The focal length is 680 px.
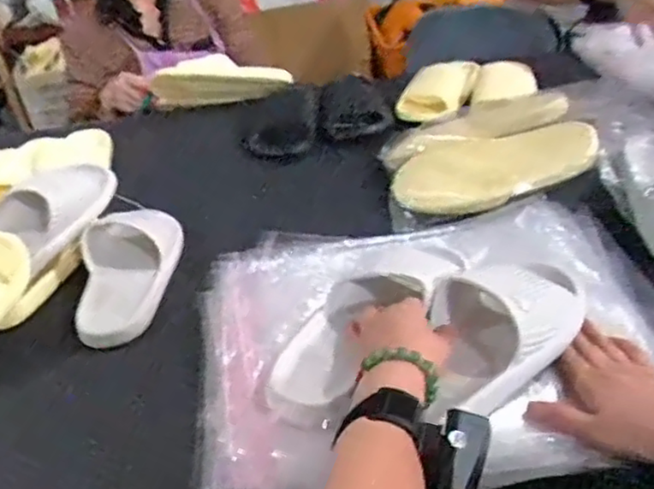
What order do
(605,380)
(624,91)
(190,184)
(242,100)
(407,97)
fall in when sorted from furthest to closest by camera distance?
(190,184) > (242,100) > (407,97) > (624,91) > (605,380)

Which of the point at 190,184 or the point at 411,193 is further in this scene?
the point at 190,184

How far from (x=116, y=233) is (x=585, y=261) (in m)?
0.567

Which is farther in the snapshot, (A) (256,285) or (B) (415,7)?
(B) (415,7)

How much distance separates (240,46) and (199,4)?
1.714 ft

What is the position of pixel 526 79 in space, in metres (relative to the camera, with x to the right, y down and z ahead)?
(0.352, -0.290, 1.192)

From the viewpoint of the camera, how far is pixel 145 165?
1.431 meters

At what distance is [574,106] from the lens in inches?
36.17

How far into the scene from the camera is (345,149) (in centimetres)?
110.2

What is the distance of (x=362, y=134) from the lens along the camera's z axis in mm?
1072

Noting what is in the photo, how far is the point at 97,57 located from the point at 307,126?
593 millimetres

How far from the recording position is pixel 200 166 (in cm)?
143.3

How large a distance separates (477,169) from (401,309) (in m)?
0.303

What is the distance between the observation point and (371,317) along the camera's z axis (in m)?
0.618

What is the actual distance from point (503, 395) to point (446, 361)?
0.186 feet

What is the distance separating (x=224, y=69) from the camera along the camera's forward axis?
1.198 m

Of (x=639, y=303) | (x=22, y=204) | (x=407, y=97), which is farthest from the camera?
(x=407, y=97)

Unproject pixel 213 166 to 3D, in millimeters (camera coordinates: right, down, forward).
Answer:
(-234, -161, 1394)

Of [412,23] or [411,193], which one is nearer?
[411,193]

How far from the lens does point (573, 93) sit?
37.04 inches

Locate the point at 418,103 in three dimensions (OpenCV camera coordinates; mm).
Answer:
(158, -246, 1175)

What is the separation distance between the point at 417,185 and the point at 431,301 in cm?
28.5

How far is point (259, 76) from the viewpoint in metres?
1.232
